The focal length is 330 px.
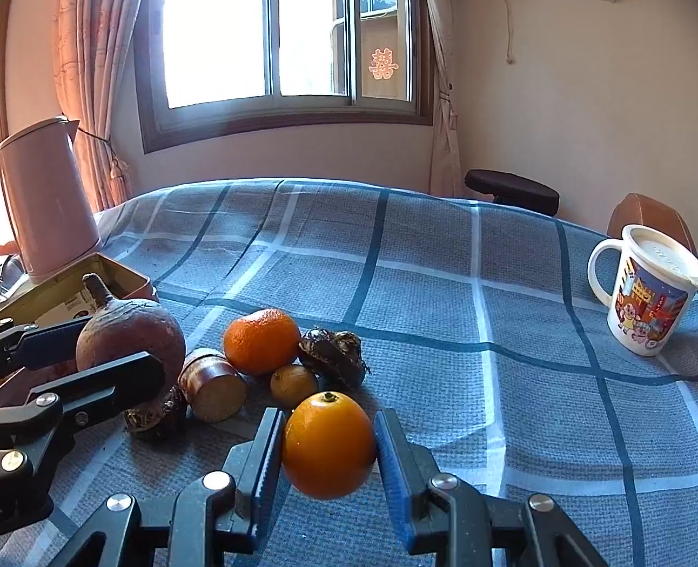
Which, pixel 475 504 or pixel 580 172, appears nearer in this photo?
pixel 475 504

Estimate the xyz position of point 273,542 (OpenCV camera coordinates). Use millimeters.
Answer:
(-31, 110, 108)

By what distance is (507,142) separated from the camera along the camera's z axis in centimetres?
202.3

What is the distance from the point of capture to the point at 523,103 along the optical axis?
1819 mm

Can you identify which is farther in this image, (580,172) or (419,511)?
(580,172)

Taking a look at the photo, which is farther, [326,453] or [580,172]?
[580,172]

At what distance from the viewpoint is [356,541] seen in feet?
0.363

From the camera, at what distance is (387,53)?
176.3 centimetres

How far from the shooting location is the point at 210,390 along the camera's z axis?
15.6cm

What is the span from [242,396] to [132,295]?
0.111 m

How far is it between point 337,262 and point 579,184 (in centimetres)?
221.9

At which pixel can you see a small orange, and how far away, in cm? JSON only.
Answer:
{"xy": [327, 446], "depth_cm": 9.3}

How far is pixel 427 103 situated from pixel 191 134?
5.276ft

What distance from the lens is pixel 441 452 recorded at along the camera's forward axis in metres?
0.151

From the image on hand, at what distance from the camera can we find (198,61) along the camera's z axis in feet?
3.368

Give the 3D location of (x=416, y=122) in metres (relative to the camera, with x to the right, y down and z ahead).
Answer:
(0.453, -1.070, 1.981)

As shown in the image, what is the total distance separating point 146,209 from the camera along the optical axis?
41.8 cm

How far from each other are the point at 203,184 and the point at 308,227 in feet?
0.633
